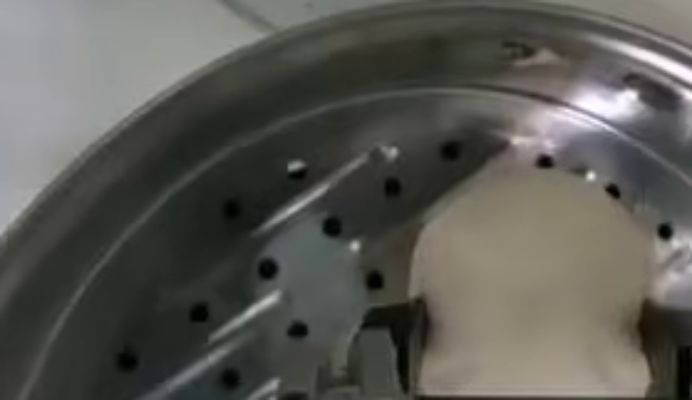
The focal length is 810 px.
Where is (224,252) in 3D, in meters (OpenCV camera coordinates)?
(-0.038, 0.017, 0.283)

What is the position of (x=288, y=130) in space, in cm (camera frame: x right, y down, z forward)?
(-1.8, -2.3, 27.7)

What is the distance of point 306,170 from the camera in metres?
0.282

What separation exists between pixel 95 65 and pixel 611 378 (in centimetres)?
31.5

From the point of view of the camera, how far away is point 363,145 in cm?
28.0

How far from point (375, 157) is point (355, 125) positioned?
13mm

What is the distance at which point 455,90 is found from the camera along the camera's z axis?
10.63 inches

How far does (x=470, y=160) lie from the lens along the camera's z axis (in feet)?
0.899

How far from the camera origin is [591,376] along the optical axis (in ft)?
0.700

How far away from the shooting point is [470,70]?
26.4cm

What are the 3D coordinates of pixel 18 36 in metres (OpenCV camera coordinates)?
(-0.160, -0.083, 0.433)

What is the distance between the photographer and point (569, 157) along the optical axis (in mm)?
265

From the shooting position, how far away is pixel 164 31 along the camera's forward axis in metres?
0.436

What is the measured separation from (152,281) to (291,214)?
48 millimetres

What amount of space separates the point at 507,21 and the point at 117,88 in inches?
9.61

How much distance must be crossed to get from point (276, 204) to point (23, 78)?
0.686ft

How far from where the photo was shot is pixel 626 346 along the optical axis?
0.216 m
